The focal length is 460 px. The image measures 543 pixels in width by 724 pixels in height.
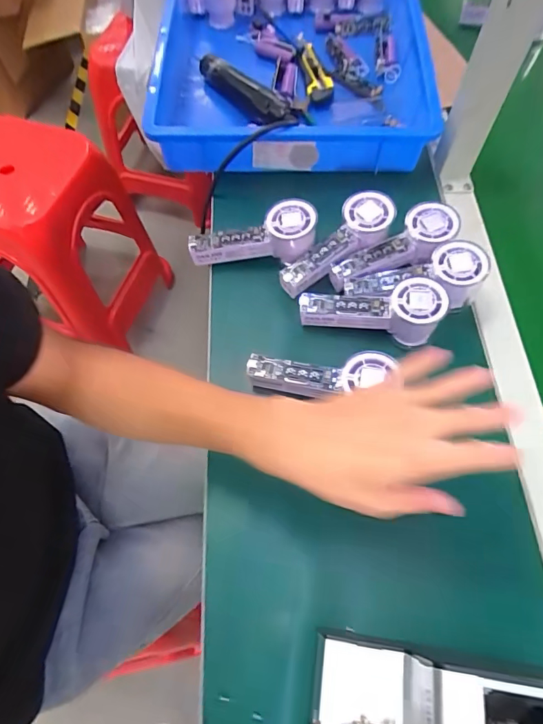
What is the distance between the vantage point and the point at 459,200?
0.61 metres

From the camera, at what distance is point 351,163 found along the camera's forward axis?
23.86 inches

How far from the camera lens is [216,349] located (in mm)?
601

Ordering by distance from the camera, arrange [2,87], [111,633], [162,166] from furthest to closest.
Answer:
[2,87] > [162,166] > [111,633]

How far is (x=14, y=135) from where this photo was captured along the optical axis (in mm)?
1164

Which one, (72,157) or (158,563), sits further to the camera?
(72,157)

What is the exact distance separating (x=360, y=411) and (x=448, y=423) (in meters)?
0.06

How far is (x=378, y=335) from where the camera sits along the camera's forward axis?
508 mm

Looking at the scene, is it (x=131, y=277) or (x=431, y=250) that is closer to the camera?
(x=431, y=250)

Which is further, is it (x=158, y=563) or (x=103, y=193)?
(x=103, y=193)

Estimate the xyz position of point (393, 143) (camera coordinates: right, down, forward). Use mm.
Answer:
(150, -270, 564)

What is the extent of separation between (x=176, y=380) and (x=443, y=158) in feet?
1.64

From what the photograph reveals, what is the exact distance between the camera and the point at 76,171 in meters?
1.14

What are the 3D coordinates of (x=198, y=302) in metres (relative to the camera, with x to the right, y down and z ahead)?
(-0.322, -0.262, 2.002)

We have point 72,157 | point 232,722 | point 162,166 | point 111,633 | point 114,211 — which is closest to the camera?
point 232,722

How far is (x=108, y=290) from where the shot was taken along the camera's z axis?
70.42 inches

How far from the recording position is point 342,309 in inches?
19.12

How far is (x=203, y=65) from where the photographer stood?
0.72 meters

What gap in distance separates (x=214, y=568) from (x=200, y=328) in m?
1.72

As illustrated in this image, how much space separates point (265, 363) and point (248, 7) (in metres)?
0.79

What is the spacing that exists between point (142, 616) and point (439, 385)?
40.9 cm

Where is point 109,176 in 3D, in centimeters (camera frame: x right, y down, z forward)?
(-40.3, -46.2, 113.4)

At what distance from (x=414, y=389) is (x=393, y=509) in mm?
85
